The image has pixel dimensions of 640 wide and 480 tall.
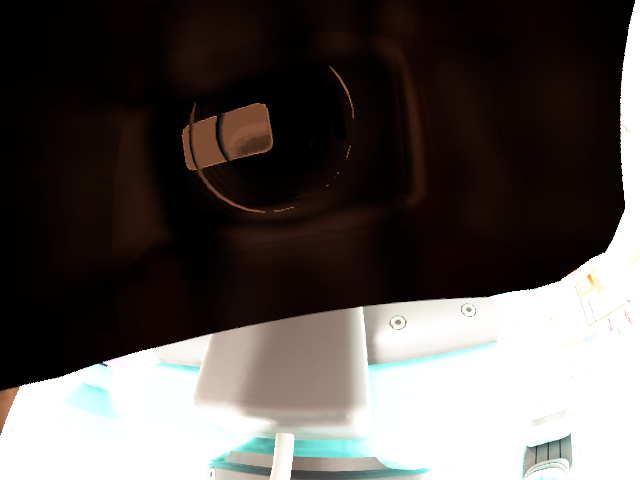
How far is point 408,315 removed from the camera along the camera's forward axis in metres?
0.07

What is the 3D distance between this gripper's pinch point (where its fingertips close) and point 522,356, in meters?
0.45

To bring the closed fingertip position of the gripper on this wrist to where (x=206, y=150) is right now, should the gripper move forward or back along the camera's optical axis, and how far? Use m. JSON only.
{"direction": "back", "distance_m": 0.099}

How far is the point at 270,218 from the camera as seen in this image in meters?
0.06

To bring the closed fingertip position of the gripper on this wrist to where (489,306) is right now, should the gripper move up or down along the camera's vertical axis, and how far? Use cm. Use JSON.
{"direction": "down", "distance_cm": 3.4}

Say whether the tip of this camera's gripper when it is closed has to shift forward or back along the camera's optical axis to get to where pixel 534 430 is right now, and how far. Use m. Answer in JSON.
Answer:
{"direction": "forward", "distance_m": 0.100}

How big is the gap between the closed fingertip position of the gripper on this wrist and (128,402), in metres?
0.83

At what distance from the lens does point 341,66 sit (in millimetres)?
51

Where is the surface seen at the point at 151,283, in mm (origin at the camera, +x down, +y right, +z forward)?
(7, -27, 36)

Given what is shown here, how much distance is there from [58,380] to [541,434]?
87.6 centimetres

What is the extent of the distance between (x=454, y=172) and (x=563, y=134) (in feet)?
0.08

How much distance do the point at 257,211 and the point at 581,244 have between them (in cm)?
6.0

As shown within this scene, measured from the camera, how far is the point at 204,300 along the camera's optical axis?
0.085 ft

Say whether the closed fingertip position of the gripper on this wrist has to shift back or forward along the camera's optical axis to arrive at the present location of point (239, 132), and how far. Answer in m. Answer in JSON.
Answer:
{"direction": "back", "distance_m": 0.101}

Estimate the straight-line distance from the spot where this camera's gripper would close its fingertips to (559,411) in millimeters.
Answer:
494

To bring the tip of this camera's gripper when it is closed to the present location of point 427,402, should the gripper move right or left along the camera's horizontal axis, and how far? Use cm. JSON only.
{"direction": "right", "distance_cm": 2.1}

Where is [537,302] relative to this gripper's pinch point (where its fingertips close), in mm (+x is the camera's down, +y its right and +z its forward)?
(127, 384, 194)

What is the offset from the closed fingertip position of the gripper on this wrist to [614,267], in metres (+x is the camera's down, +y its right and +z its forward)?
(0.175, 1.700, 0.679)

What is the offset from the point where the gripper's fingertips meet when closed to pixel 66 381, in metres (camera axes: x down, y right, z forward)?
(0.301, -0.515, 0.144)

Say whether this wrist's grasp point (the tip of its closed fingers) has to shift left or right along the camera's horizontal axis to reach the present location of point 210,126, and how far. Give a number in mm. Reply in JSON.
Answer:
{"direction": "left", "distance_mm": 30}
